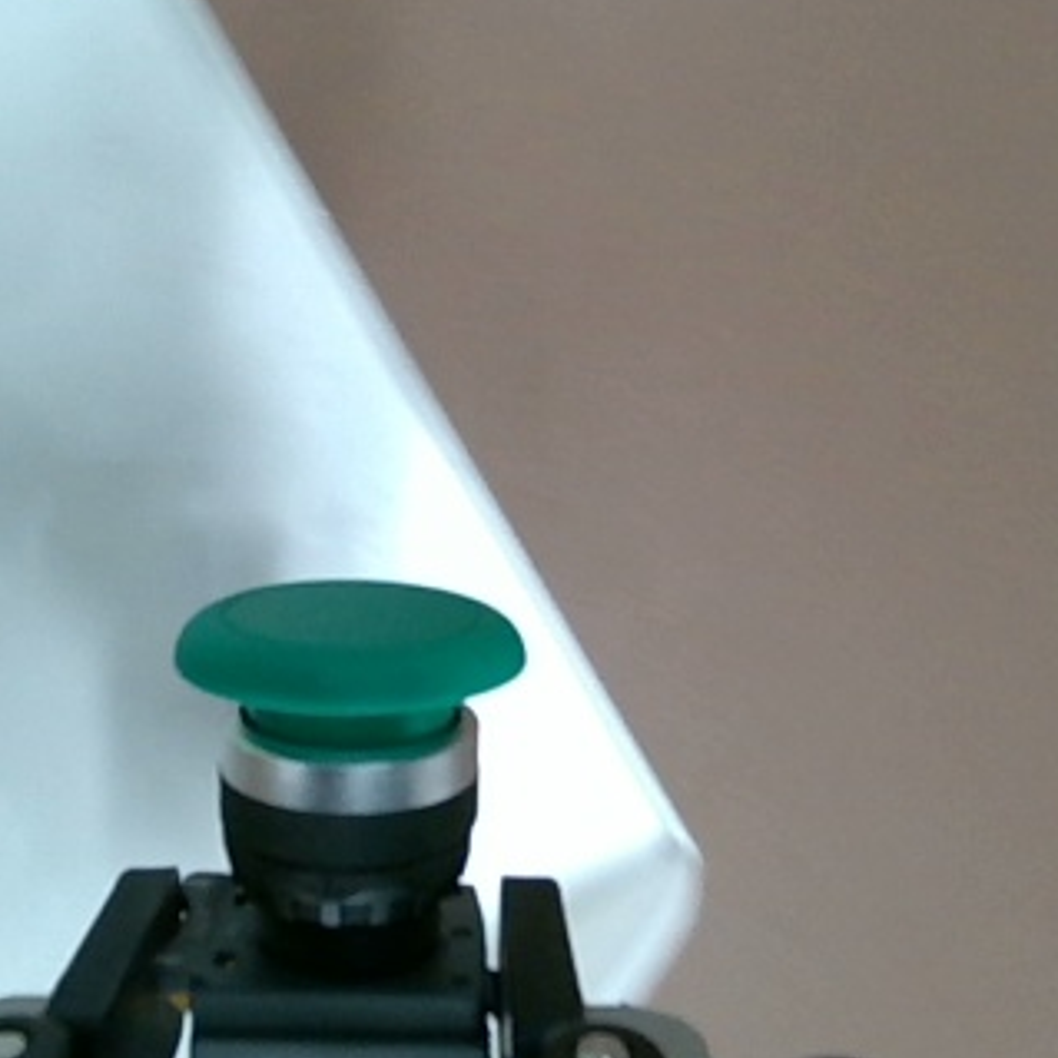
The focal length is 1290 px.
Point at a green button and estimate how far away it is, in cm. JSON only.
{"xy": [346, 655], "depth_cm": 13.8}
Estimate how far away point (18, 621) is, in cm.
27.4
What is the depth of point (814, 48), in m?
0.351
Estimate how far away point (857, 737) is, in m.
0.347
